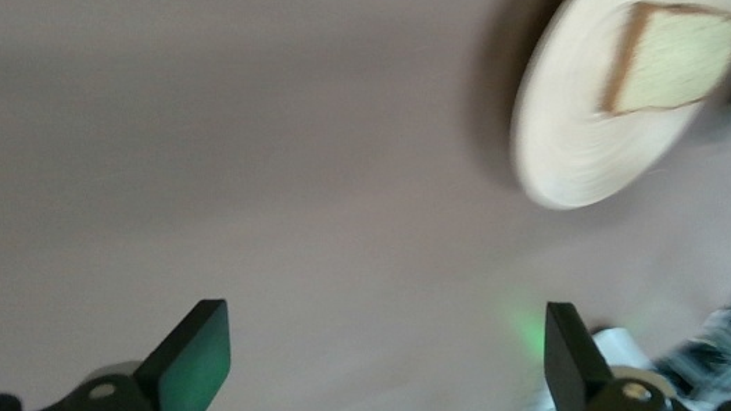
- I need to know whether the plate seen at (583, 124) is less than 86 cm from the hand's fingertips.
a. Yes
b. No
- a
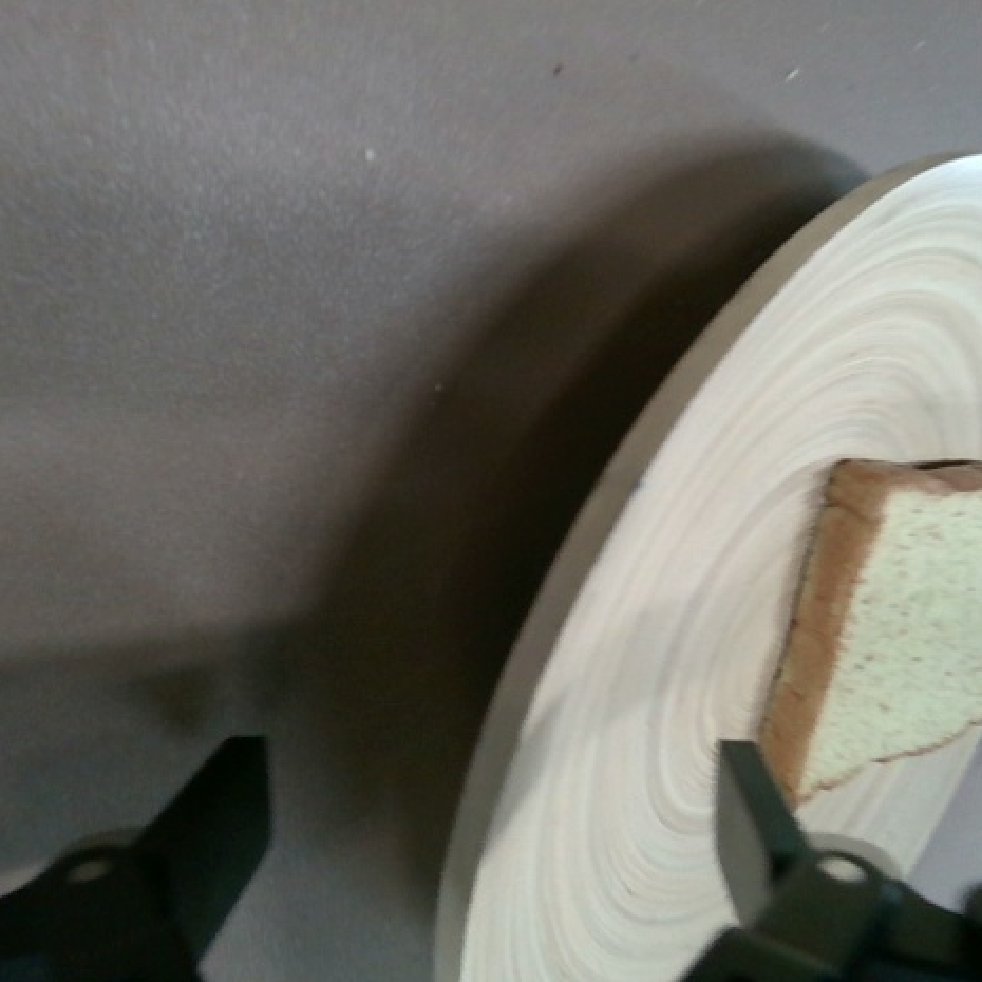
- I need to know whether the toast is less than 40 cm from the hand's fingertips.
a. Yes
b. No
- a
